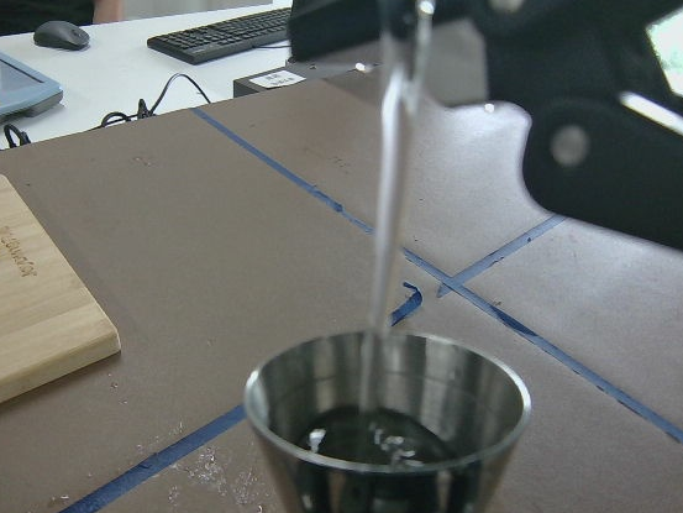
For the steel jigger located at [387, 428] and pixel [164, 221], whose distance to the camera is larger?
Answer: It would be pixel [164, 221].
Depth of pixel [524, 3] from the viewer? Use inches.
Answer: The depth is 3.0 inches.
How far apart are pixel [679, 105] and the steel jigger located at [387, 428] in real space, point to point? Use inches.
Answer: It's about 4.9 inches.
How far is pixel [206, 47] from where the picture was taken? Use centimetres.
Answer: 111.9 centimetres from the camera.
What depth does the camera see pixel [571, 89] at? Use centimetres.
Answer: 7.7 centimetres from the camera.
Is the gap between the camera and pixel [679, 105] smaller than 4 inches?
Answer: yes
